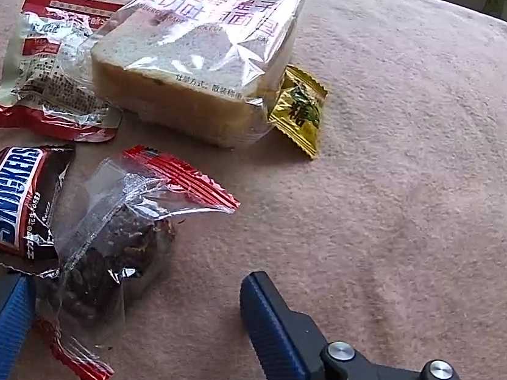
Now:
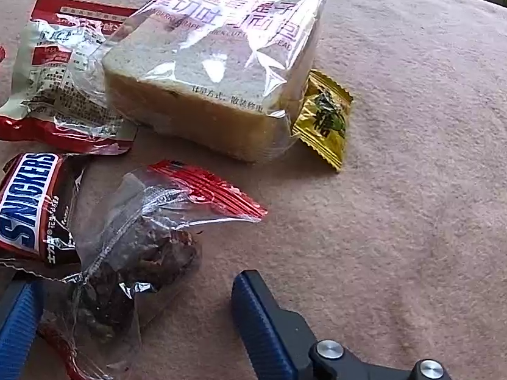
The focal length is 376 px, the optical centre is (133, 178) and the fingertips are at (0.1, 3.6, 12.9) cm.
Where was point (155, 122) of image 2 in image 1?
[140, 110]
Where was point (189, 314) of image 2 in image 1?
[172, 287]
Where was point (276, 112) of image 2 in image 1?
[254, 100]
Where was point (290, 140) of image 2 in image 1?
[266, 128]
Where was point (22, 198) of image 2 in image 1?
[5, 194]
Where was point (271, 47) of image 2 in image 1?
[251, 41]
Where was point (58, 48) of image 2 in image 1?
[47, 40]
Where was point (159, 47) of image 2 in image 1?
[145, 40]
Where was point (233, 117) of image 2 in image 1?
[214, 105]
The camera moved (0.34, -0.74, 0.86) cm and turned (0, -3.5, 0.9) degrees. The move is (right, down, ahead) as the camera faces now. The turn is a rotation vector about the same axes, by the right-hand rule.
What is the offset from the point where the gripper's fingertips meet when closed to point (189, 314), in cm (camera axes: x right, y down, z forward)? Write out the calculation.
Same point in image 1: (172, 287)
Lens distortion: too large to triangulate
Depth by eye ≈ 11.9 cm
Right of the camera ≈ 1.9 cm
Down from the camera ≈ 4.6 cm
Offset = (right, down, depth) − fingertips = (1.9, 4.6, 11.9) − (0.1, 3.6, 12.9) = (1.8, 1.0, -1.0) cm
If I closed now, would that point be between the fingertips? yes
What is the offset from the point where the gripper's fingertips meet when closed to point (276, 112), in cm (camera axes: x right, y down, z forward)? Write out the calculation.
Same point in image 1: (254, 100)
Lens distortion: too large to triangulate
Depth by eye ≈ 12.7 cm
Right of the camera ≈ 5.1 cm
Down from the camera ≈ -2.4 cm
Offset = (right, down, depth) − fingertips = (5.1, -2.4, 12.7) − (0.1, 3.6, 12.9) = (5.0, -6.0, -0.2) cm
If I closed now, would that point be between the fingertips? no
